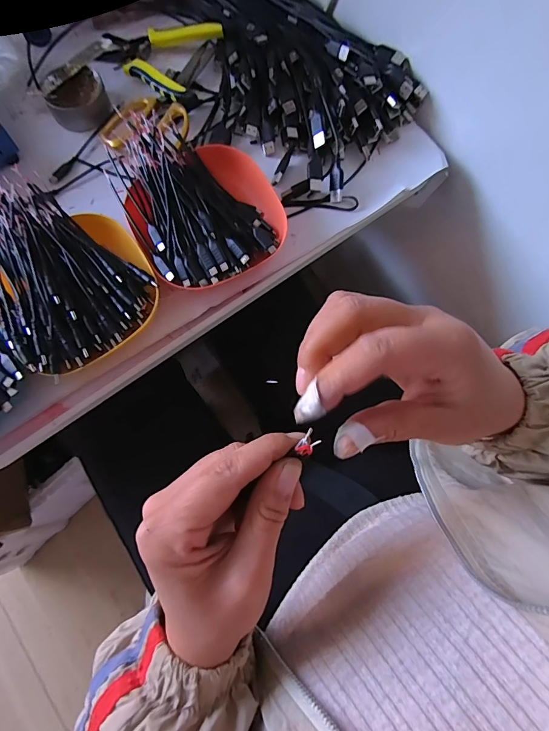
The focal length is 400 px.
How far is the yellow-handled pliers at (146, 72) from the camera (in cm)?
44.9
